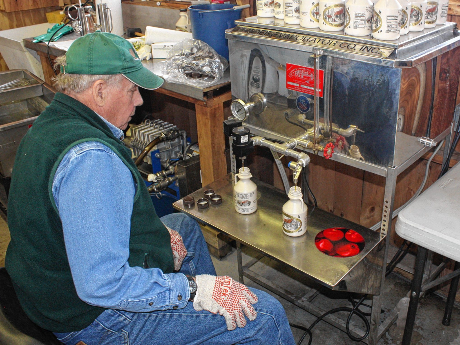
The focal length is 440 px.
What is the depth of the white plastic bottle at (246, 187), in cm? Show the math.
Edges: (245, 166), (244, 214)
Physical span ≈ 17.2 cm
Apparent span = √((245 − 244)² + (214 − 166)²) = 48 px
Distance = focal length × physical span ÷ apparent span = 440 × 17.2 ÷ 48 = 157.7 cm
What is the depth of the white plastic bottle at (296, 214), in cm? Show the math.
Edges: (295, 185), (294, 236)
Physical span ≈ 16.9 cm
Apparent span = √((295 − 294)² + (236 − 185)²) = 51 px
Distance = focal length × physical span ÷ apparent span = 440 × 16.9 ÷ 51 = 145.8 cm
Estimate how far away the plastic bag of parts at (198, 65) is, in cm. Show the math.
Edges: (160, 65), (228, 65)
Physical span ≈ 32.5 cm
Apparent span = 228 − 160 = 68 px
Distance = focal length × physical span ÷ apparent span = 440 × 32.5 ÷ 68 = 210.3 cm
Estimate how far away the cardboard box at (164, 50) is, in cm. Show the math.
Edges: (151, 44), (175, 43)
Physical span ≈ 13.2 cm
Apparent span = √((175 − 151)² + (44 − 43)²) = 24 px
Distance = focal length × physical span ÷ apparent span = 440 × 13.2 ÷ 24 = 242.0 cm
